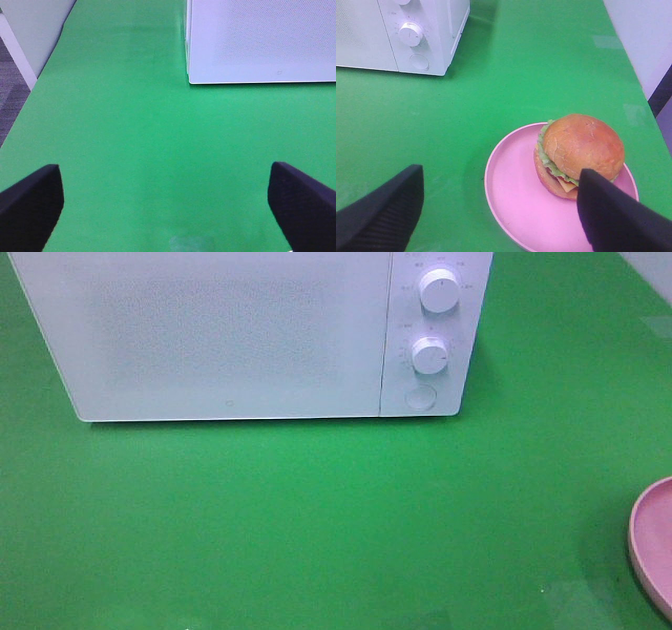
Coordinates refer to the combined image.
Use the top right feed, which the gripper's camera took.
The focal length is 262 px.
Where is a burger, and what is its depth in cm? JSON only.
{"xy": [578, 152], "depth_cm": 31.1}
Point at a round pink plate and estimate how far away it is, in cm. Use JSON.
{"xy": [514, 201], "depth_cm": 36.6}
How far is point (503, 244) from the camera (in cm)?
33.4
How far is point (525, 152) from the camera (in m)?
0.420
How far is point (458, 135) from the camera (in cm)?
44.1
